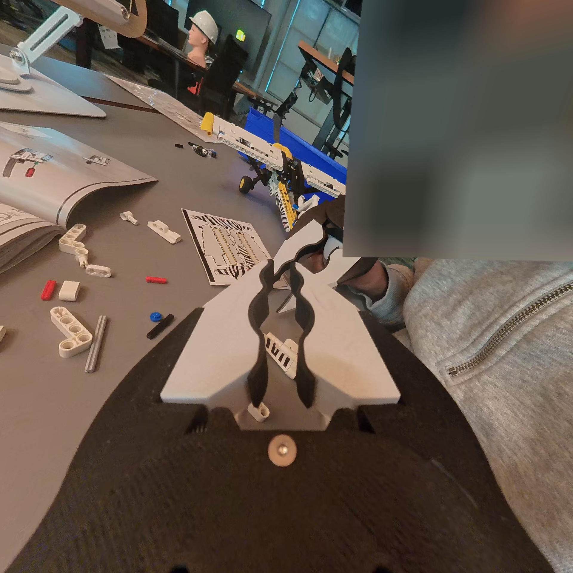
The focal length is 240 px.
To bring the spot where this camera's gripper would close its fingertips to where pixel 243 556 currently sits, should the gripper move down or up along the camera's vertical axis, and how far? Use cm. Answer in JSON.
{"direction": "down", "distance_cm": 5.7}

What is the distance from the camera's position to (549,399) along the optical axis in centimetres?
15.7

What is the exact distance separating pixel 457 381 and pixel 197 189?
0.406m

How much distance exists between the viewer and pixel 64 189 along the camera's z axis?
19.2cm

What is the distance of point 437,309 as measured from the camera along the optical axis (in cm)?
25.2

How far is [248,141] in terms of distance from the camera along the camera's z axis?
0.361 m

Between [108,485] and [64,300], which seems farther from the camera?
[64,300]

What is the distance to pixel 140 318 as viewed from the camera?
0.576 feet

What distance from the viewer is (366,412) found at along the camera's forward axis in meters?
0.062

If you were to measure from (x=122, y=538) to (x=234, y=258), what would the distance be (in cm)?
25.5

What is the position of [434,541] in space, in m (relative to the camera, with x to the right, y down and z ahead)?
(0.024, 0.042, 0.039)

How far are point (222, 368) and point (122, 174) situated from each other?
12.40 inches

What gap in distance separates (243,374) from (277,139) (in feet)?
1.540

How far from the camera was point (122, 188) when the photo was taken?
28.1cm

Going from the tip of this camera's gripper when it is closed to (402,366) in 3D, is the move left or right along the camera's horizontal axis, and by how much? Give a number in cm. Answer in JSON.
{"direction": "right", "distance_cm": 3.5}

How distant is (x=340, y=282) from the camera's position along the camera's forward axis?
237 mm

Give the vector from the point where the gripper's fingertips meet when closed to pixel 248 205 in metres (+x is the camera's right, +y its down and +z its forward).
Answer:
(-0.067, -0.128, 0.272)

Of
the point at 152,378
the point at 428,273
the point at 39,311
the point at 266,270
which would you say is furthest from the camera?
the point at 428,273

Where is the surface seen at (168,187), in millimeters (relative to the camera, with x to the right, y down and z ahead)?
(-164, -137, 334)

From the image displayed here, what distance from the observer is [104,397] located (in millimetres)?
132

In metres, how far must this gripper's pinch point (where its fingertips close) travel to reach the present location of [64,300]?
0.147

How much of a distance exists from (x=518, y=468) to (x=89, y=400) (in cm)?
26.3

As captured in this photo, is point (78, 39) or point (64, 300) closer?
point (64, 300)

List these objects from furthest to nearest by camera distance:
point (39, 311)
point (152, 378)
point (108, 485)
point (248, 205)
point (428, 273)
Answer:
point (248, 205) > point (428, 273) > point (39, 311) > point (152, 378) > point (108, 485)

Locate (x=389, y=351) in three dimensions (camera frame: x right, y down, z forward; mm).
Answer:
(33, 21, 78)

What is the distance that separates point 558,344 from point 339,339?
0.201 meters

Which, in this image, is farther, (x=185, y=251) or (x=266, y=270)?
(x=185, y=251)
